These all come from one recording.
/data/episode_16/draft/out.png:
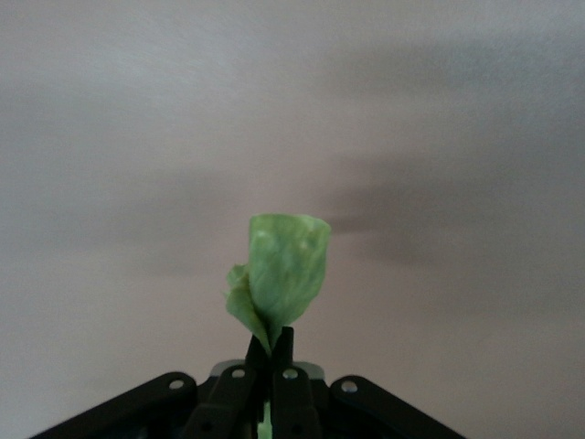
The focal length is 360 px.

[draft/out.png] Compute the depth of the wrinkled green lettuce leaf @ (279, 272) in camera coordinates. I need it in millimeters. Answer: 141 millimeters
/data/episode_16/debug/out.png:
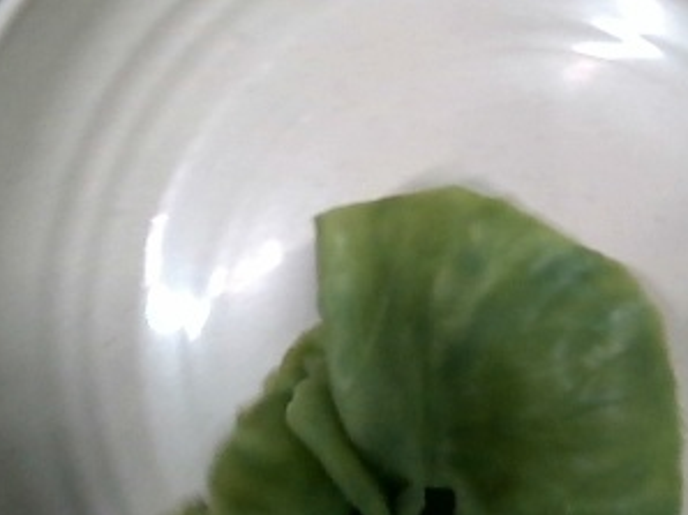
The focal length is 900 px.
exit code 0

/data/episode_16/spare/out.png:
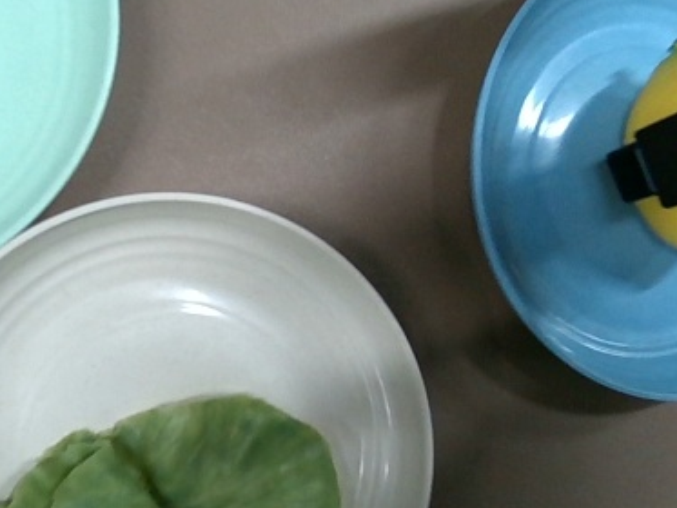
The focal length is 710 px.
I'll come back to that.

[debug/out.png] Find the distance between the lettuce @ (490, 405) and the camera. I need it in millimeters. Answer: 137 millimeters
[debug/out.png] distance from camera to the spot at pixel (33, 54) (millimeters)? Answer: 142 millimeters
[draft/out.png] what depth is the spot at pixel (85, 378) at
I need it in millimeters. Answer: 402 millimeters
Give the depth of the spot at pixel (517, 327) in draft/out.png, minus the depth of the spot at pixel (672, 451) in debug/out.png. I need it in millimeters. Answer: 209 millimeters
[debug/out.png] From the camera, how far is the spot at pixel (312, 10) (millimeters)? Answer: 151 millimeters
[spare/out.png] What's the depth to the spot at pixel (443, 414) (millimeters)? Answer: 303 millimeters
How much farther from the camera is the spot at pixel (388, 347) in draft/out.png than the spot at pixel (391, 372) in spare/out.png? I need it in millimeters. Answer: 86 millimeters
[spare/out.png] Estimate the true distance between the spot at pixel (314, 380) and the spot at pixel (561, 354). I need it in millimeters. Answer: 100 millimeters
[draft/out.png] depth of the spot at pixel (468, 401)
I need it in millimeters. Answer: 388 millimeters
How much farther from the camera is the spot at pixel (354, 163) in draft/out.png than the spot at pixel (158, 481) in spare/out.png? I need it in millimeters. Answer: 44 millimeters
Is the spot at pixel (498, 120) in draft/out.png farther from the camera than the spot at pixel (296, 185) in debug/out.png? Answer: yes
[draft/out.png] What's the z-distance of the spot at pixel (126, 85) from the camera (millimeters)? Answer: 273 millimeters
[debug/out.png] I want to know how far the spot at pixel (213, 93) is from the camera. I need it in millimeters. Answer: 155 millimeters
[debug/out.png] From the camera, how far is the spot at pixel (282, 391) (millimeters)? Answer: 149 millimeters
